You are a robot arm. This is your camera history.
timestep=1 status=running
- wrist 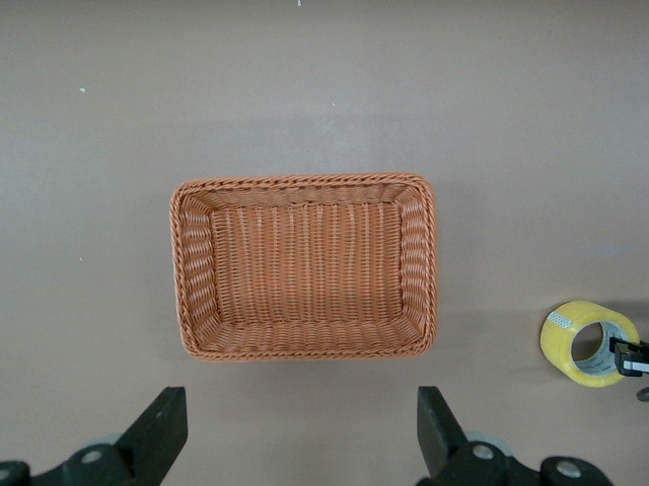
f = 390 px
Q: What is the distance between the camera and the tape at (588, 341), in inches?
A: 22.9
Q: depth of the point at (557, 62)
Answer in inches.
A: 21.2
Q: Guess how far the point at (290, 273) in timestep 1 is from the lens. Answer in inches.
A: 22.5
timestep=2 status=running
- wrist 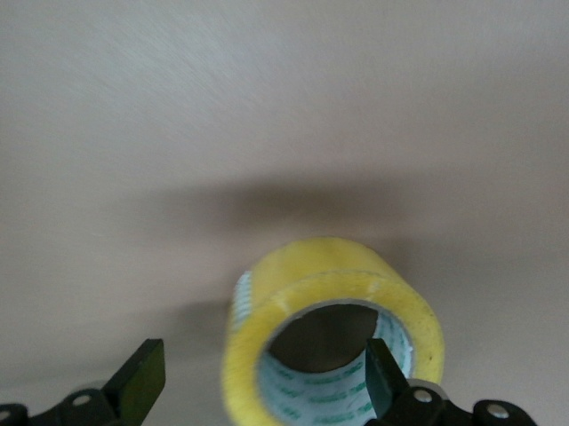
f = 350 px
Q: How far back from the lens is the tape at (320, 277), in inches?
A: 5.7
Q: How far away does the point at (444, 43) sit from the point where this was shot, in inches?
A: 6.9
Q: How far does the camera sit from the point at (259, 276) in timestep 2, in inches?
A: 6.8
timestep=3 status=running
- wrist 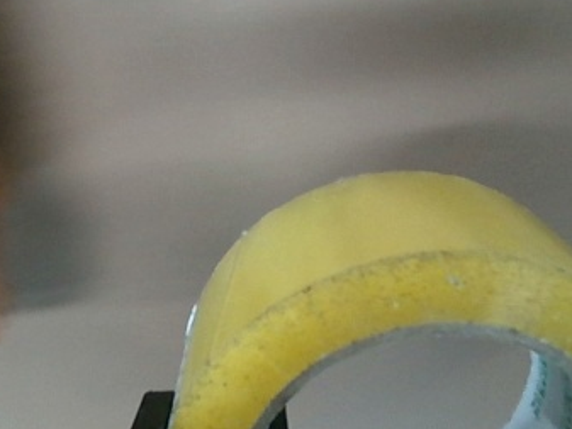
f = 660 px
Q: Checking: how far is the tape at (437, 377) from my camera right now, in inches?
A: 11.7
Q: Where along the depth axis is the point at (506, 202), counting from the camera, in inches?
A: 5.8
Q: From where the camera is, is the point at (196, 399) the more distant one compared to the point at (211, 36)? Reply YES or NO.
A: NO.
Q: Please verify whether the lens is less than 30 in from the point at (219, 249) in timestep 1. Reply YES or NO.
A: YES.
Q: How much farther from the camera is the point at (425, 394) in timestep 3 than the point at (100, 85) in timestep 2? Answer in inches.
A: 5.5
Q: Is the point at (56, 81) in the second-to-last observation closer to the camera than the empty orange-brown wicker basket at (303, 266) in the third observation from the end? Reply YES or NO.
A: YES.
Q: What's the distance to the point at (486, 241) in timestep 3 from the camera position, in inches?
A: 4.6
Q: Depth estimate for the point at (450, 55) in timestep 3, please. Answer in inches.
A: 9.2
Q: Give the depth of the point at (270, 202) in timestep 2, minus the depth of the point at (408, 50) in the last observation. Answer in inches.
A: -1.9
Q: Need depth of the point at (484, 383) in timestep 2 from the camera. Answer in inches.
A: 9.2
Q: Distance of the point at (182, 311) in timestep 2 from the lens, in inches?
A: 7.7
